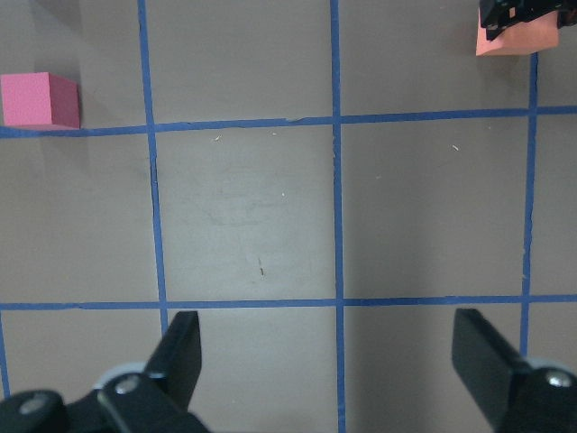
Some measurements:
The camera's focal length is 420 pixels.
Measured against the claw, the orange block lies right.
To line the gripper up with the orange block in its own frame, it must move 163 mm up.
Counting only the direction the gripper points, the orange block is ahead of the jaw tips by 333 mm.
